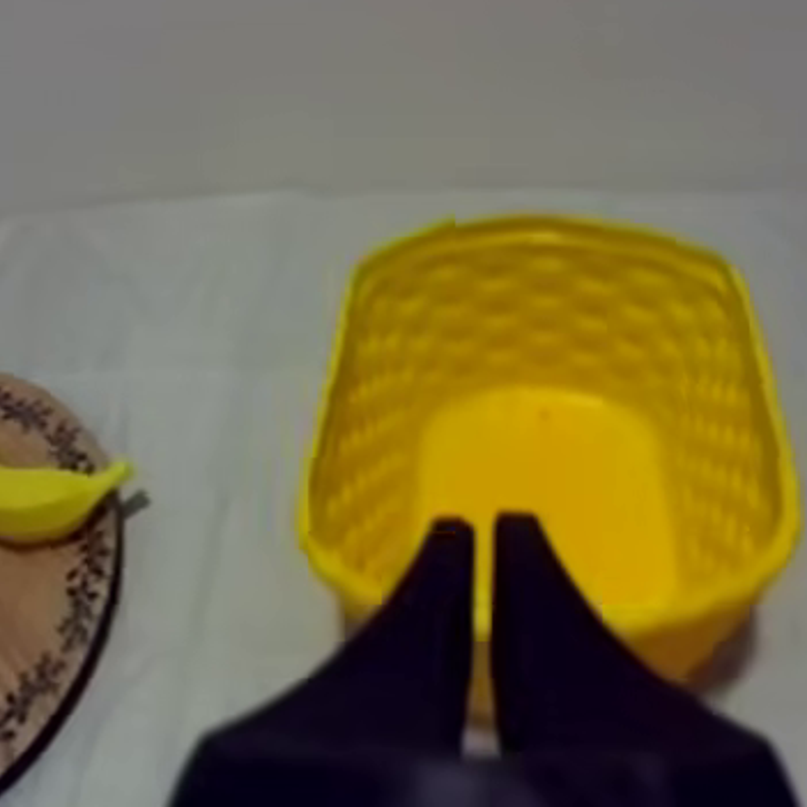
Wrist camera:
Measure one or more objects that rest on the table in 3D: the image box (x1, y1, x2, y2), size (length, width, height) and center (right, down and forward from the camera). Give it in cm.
1. yellow basket: [299, 216, 800, 681], [21.5, 18.1, 10.6], [6.0, 2.6, 37.7] cm

